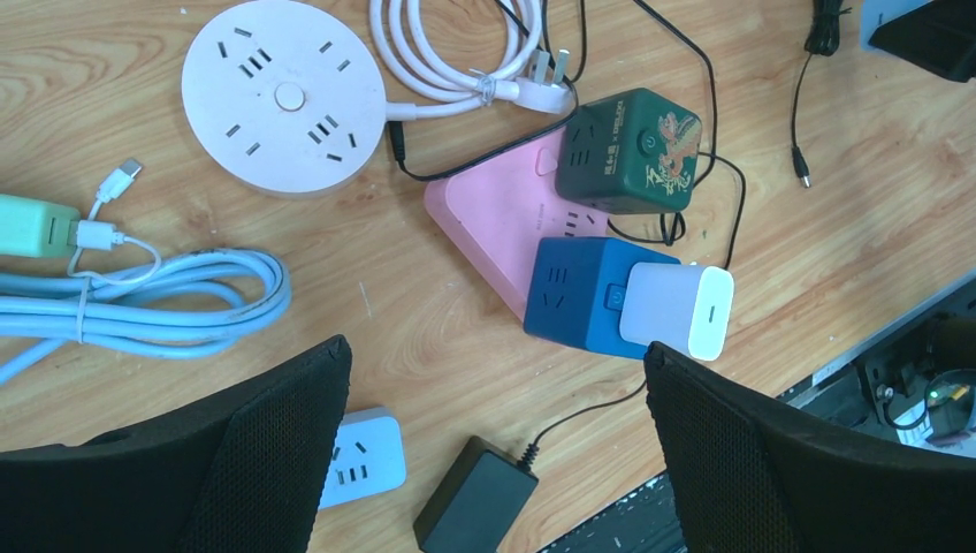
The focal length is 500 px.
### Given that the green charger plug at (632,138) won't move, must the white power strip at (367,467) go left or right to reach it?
right

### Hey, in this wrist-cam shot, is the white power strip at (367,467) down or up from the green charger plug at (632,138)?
down

